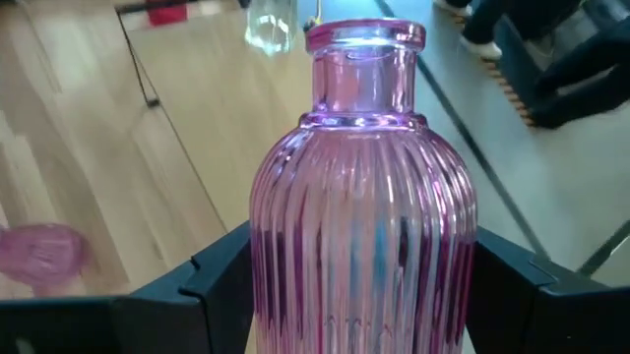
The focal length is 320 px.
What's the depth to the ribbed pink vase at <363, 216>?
about 2.5 inches
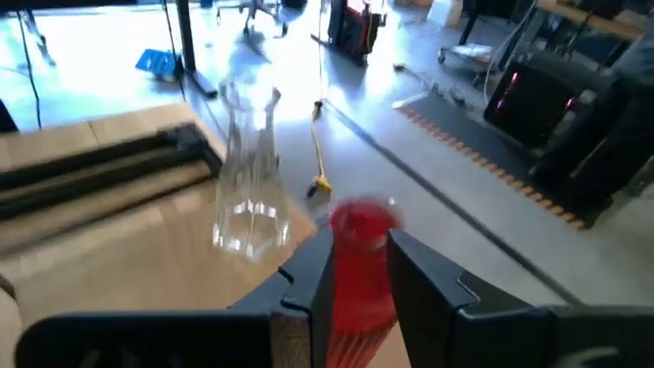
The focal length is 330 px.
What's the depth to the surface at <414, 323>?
about 3.2 inches
